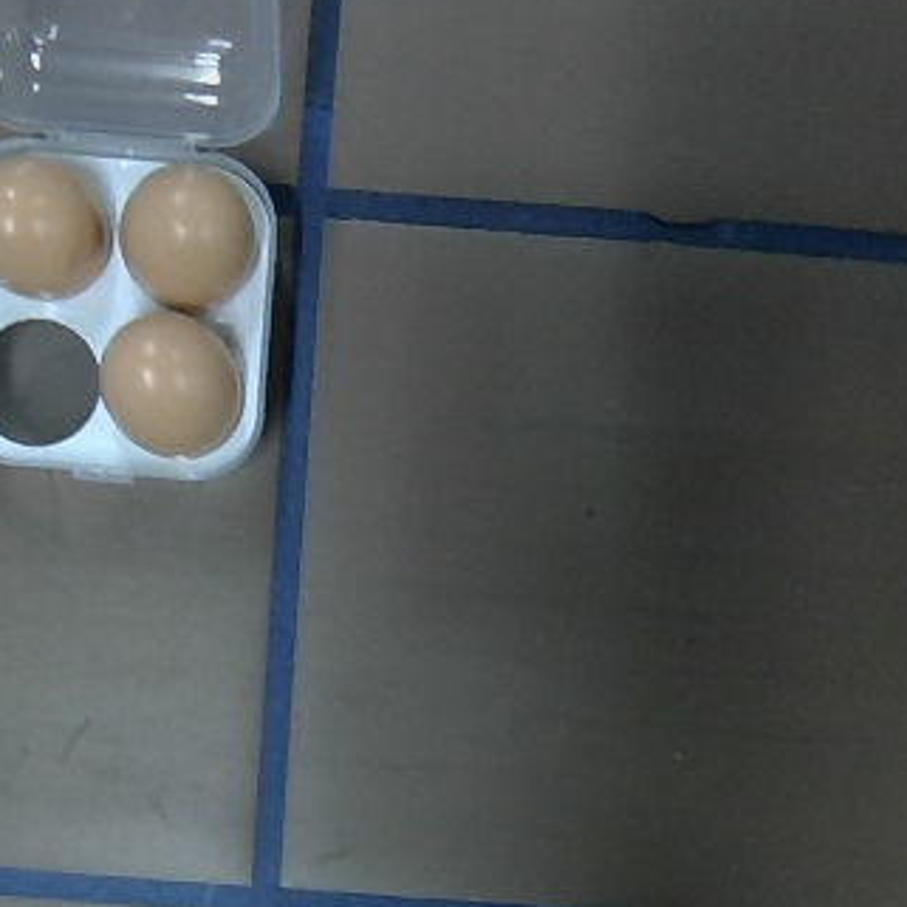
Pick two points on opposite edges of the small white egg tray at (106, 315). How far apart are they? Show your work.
Actual size ≈ 10.3 cm
Edges: (94, 478), (119, 157)
Apparent size = √((119 - 94)² + (478 - 157)²) = 322 px
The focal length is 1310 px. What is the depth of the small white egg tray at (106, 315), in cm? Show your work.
Depth = focal length × actual size / apparent size = 1310 × 10.3 / 322 = 41.9 cm
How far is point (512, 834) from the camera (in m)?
0.445
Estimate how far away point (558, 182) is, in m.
0.436
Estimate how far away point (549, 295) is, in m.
0.437
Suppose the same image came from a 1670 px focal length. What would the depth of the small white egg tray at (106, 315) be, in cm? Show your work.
Depth = focal length × actual size / apparent size = 1670 × 10.3 / 322 = 53.4 cm
